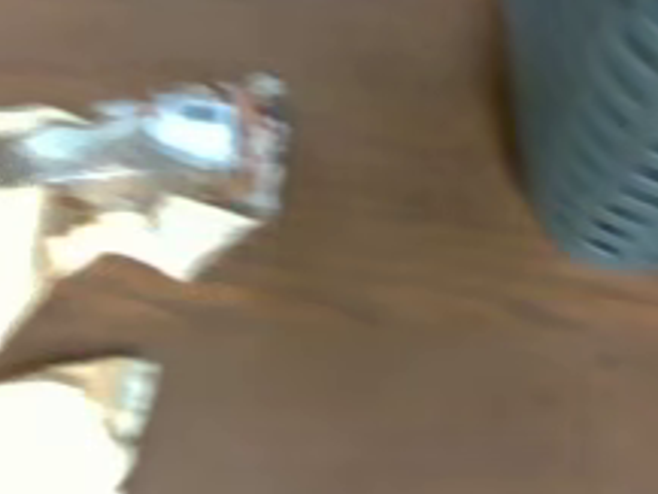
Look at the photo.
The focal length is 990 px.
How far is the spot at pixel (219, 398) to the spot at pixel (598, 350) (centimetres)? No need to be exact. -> ~19 cm
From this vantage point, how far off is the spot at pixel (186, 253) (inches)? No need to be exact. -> ~18 in
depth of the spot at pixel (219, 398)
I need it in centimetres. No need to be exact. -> ~48 cm
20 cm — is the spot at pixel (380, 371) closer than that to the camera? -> No
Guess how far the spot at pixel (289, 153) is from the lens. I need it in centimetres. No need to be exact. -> ~53 cm
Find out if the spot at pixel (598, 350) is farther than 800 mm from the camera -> No
